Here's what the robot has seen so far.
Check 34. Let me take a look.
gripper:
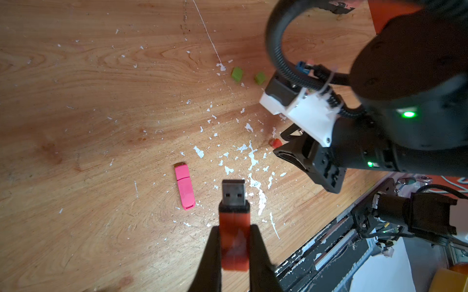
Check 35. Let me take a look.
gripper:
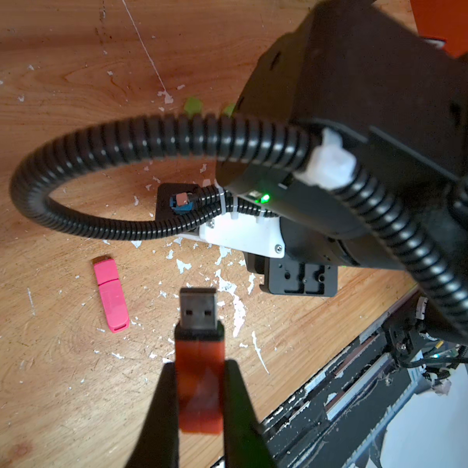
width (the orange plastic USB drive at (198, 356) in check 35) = 0.016 m
